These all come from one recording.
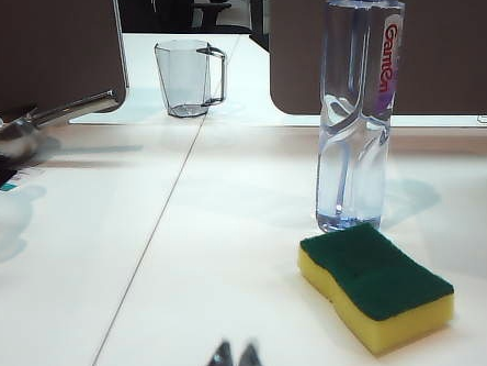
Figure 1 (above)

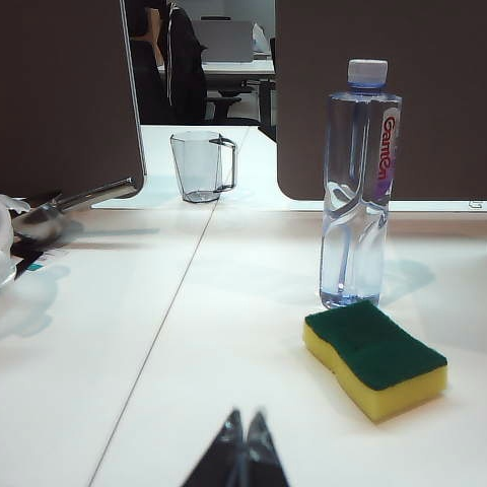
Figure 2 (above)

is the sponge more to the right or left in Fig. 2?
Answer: right
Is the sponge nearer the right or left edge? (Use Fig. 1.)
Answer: right
